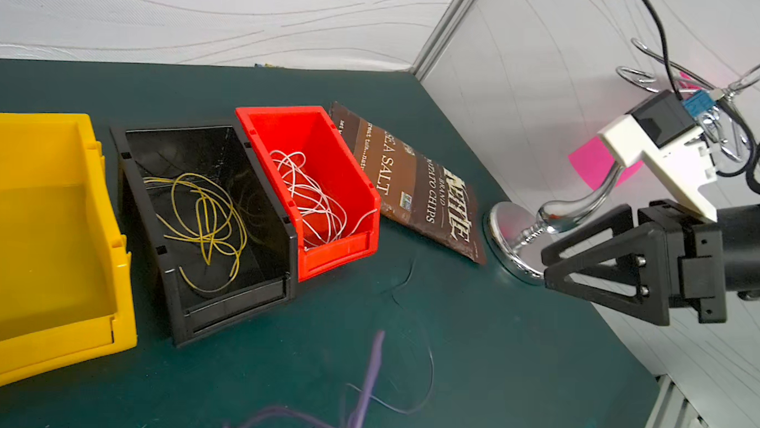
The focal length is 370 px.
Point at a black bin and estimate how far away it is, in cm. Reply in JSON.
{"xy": [211, 151], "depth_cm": 39.4}
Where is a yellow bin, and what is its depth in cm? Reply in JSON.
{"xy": [1, 291], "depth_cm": 28.6}
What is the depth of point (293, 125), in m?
0.453
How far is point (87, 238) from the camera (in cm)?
33.4
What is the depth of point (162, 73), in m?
0.486
